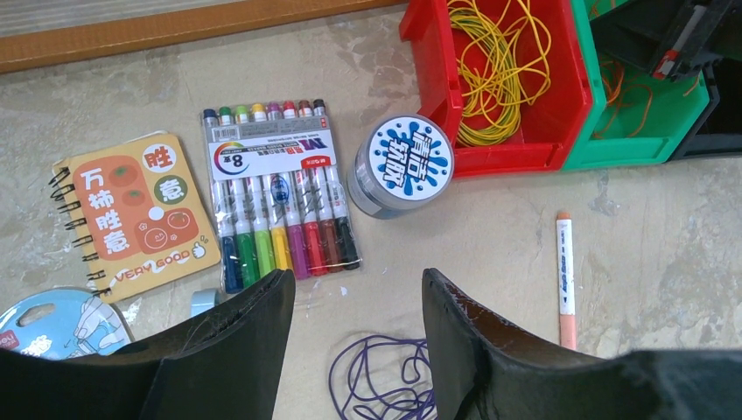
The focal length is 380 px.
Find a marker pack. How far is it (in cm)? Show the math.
Location: (282, 216)
Endpoints: (214, 202), (340, 177)
Span in the image = √((340 − 214)² + (202 − 177)²) = 128 px
True span ≈ 9.5 cm
Distance = focal length × true span / span in the image = 380 × 9.5 / 128 = 28.2 cm
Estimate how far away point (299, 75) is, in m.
0.32
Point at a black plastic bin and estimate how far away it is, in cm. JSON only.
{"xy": [712, 140], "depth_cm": 36.4}
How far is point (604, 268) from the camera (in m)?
0.36
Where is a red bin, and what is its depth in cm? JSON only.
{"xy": [534, 152], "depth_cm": 31.0}
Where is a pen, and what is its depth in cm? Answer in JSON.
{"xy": [346, 242], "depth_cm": 28.9}
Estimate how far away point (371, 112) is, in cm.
32.8
